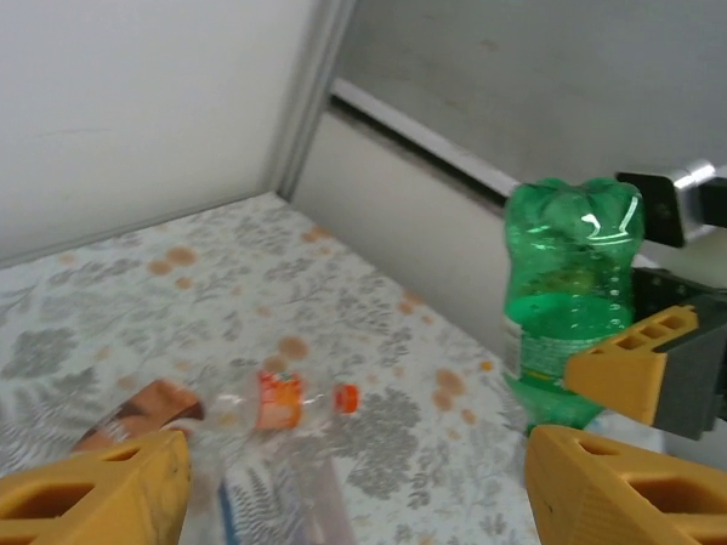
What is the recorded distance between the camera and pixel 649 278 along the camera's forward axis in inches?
10.61

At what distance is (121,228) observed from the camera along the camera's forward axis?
2.241 feet

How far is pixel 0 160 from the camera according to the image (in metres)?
0.49

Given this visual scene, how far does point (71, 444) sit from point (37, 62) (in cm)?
37.6

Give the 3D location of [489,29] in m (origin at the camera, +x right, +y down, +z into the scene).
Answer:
(0.185, -0.356, 0.705)

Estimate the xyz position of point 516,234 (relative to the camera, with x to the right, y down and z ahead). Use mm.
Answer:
(73, -18, 230)

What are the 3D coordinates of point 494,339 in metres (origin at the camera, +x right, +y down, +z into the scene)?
(0.240, 0.123, 0.883)

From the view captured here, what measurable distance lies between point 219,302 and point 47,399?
221 millimetres

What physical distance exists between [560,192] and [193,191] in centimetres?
67.4

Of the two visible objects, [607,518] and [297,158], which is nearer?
[607,518]

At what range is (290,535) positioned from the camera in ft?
1.35

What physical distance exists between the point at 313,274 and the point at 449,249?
278 millimetres

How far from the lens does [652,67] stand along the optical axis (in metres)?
0.62

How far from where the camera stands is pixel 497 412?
640 mm

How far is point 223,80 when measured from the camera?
69.4 cm

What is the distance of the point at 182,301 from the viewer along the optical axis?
1.881ft

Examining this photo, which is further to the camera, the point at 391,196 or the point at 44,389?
the point at 391,196

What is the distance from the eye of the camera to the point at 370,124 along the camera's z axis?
2.844 ft

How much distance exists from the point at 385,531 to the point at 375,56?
70.4 centimetres

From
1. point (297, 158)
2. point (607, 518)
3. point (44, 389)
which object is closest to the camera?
point (607, 518)

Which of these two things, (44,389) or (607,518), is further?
(44,389)

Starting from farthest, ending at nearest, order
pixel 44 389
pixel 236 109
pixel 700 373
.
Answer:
1. pixel 236 109
2. pixel 44 389
3. pixel 700 373

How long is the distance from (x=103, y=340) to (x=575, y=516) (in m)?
0.52
